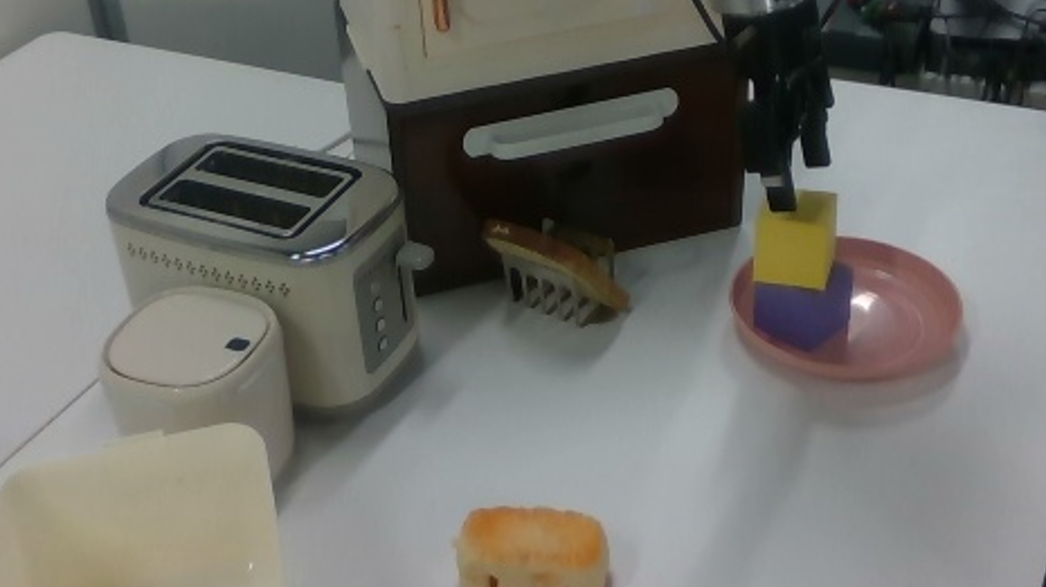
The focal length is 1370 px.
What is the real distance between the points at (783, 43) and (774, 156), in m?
0.09
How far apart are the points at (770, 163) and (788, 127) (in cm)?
4.0
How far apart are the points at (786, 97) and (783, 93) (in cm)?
0.5
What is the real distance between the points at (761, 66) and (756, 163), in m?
0.08
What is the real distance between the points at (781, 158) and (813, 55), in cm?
8.5
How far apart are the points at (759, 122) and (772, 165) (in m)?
0.04
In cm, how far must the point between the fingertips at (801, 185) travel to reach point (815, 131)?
5.4
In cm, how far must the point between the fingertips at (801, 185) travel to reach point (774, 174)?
6.7
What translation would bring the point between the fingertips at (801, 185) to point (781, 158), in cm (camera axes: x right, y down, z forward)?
-3.3, -2.1, -6.2
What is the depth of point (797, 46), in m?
1.08
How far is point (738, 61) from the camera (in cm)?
110.6
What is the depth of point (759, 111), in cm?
107.6
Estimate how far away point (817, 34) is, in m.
1.09
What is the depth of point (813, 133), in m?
1.18
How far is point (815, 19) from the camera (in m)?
1.09
